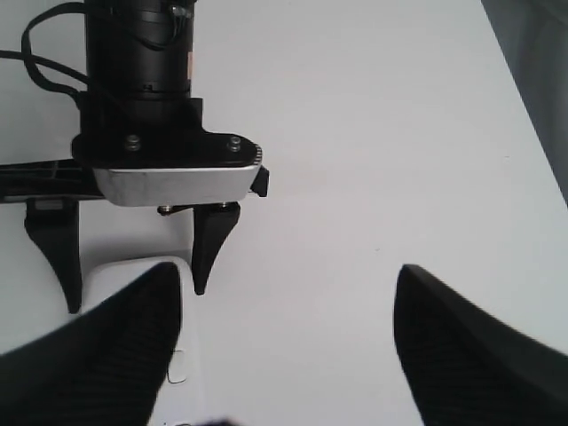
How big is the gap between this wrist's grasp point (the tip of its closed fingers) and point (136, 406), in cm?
4.4

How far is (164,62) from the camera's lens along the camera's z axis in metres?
0.24

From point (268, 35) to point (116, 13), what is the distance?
0.26 m

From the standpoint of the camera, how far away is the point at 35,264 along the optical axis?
1.035 ft

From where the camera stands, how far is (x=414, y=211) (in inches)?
16.22

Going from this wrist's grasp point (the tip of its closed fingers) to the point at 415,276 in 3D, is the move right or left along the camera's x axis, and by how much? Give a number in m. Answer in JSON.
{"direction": "right", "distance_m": 0.031}

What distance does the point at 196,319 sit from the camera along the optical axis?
32.5 centimetres

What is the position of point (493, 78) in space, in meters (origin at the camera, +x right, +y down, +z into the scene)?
(0.247, -0.137, 0.518)

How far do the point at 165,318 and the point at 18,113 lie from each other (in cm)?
33.1

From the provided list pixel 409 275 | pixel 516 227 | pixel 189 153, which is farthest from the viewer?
pixel 516 227

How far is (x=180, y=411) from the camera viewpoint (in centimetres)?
27.3

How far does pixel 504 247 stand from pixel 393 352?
6.26 inches

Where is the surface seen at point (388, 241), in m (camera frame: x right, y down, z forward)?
(0.094, 0.042, 0.391)

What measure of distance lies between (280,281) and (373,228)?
0.332ft

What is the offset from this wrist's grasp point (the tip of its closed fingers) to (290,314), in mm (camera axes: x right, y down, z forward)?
(4, 60, 224)

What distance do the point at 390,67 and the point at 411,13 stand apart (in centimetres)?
9.7

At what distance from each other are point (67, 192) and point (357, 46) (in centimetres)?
35.0

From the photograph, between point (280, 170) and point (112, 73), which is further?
point (280, 170)

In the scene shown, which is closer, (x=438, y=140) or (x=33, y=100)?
(x=33, y=100)

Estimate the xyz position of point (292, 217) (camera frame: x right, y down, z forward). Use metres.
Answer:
(0.008, 0.020, 0.379)

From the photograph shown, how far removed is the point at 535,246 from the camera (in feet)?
1.40

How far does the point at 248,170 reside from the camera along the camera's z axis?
0.21m

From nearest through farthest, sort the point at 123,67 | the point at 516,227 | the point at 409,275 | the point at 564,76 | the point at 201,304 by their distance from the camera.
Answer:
the point at 409,275 → the point at 123,67 → the point at 201,304 → the point at 516,227 → the point at 564,76

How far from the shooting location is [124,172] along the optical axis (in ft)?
0.62

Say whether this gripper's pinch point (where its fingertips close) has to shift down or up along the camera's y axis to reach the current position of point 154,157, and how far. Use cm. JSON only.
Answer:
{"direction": "up", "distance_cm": 5.1}

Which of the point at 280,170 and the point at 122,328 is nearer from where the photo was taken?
the point at 122,328

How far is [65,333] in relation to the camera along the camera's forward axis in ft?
0.26
